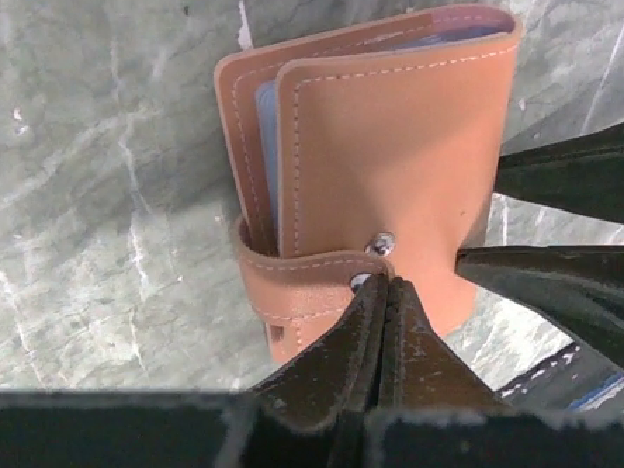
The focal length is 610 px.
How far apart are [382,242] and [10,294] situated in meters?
0.088

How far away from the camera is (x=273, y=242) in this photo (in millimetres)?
160

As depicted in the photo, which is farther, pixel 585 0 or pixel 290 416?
pixel 585 0

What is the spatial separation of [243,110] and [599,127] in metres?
0.145

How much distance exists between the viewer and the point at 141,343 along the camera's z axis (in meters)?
0.179

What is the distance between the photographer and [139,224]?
0.156 m

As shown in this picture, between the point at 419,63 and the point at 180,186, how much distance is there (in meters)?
0.065

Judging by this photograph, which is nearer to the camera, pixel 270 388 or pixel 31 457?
pixel 31 457

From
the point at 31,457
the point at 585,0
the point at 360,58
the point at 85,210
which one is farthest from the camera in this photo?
the point at 585,0

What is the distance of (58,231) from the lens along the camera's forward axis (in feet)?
0.488

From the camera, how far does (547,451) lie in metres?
0.030

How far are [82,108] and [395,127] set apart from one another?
6.7cm

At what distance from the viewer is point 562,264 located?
15.4 centimetres

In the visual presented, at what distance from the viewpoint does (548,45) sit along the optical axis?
18.0cm

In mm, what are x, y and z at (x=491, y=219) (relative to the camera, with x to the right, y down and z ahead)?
(66, -5, 216)

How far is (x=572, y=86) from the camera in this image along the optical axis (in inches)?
7.71

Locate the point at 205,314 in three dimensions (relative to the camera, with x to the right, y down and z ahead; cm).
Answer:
(-2.9, 2.3, 18.3)

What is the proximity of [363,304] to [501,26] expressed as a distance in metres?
0.077

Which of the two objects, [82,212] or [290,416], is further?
[82,212]

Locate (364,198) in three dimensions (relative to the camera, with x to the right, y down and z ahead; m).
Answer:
(0.013, -0.009, 0.148)

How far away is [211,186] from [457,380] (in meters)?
0.094

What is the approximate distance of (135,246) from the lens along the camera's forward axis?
0.523 feet

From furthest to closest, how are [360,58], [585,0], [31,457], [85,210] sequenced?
[585,0] → [85,210] → [360,58] → [31,457]
